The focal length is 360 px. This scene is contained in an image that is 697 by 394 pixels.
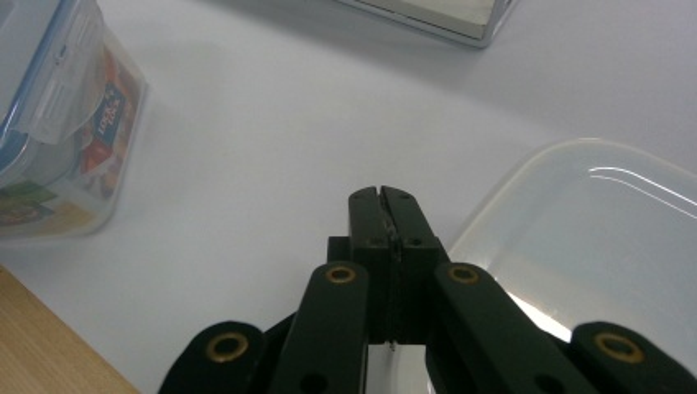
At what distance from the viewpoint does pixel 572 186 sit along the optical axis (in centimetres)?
17.3

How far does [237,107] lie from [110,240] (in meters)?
0.101

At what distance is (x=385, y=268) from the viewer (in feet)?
0.264

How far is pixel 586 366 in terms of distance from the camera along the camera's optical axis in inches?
2.07

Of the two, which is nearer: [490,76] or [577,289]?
[577,289]

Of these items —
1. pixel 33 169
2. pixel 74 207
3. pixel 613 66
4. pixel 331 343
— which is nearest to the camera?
pixel 331 343

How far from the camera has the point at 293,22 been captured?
248 mm

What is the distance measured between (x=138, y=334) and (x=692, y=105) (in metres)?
0.299

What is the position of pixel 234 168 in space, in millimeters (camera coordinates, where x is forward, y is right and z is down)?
(197, -63, -16)

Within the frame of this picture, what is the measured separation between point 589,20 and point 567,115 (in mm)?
80

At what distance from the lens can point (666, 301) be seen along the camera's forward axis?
0.476ft

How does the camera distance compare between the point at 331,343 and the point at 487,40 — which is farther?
the point at 487,40

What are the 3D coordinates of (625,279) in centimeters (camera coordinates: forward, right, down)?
(15.1, 11.8, 3.5)

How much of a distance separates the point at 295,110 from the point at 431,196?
95mm

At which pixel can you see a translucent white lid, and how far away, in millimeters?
[592,238], 160 millimeters

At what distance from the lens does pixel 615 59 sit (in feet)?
0.676

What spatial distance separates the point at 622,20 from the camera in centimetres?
22.0

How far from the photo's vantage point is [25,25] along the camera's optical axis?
0.511 ft

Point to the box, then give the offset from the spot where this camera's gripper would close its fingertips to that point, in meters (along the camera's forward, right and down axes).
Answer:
(56, 123), offset (0.035, -0.130, -0.037)
